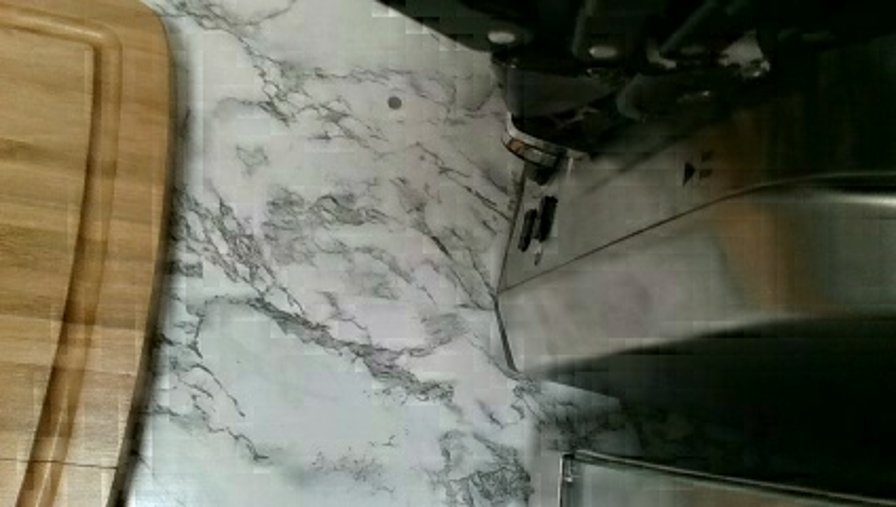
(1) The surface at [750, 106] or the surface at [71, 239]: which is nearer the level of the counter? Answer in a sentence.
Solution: Of the surface at [750, 106] and the surface at [71, 239], the surface at [71, 239] is lower.
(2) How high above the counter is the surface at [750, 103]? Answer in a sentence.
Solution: The surface at [750, 103] is 156 millimeters above the counter.
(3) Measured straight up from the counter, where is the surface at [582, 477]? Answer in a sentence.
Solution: Relative to the counter, the height of the surface at [582, 477] is 70 millimeters.
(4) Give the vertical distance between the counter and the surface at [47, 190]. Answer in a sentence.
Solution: Relative to the counter, the height of the surface at [47, 190] is 19 millimeters.
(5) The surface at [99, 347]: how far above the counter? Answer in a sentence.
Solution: The surface at [99, 347] is 18 millimeters above the counter.
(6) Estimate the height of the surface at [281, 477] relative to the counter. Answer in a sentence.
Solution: Relative to the counter, the height of the surface at [281, 477] is 0 millimeters.
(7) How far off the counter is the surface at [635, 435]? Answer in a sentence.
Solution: Relative to the counter, the height of the surface at [635, 435] is 0 millimeters.
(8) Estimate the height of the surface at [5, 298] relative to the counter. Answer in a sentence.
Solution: Measured up from the counter, the surface at [5, 298] is at 19 millimeters.
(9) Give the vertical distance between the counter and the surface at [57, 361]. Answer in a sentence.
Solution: Measured up from the counter, the surface at [57, 361] is at 18 millimeters.
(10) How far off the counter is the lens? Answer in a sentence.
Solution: The camera is 258 millimeters above the counter.
